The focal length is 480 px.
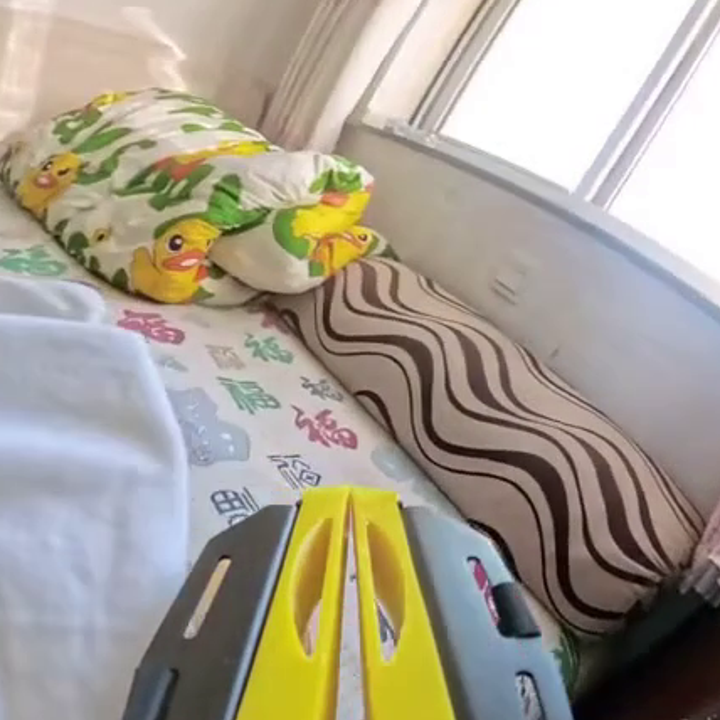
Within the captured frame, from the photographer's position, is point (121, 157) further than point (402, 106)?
No

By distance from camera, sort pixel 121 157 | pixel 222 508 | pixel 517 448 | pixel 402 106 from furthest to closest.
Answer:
pixel 402 106 > pixel 121 157 > pixel 517 448 > pixel 222 508

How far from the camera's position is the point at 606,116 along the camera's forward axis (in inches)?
60.11

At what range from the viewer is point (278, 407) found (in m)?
0.90

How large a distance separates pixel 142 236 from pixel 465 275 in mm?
927

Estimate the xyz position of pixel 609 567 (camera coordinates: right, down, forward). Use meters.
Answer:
(0.443, 0.335, 0.706)

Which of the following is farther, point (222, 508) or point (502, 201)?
point (502, 201)

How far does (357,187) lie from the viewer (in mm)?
1235

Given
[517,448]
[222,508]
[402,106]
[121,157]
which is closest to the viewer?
[222,508]

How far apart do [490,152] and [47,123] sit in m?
1.58

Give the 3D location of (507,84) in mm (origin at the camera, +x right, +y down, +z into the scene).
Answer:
(563, -1115, 1741)

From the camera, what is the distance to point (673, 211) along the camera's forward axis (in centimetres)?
138.7

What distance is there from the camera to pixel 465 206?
1520 millimetres

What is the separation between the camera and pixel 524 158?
67.51 inches

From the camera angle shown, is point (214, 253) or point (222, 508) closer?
point (222, 508)

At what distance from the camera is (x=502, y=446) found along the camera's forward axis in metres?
0.87

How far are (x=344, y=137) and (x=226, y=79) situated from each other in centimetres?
99.9

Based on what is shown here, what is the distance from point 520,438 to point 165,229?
2.869 ft

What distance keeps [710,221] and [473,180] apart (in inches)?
30.50

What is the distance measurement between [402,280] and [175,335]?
24.00 inches

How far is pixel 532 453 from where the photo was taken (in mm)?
853

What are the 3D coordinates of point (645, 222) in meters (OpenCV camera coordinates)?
(0.930, -0.507, 1.442)

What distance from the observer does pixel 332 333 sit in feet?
3.79
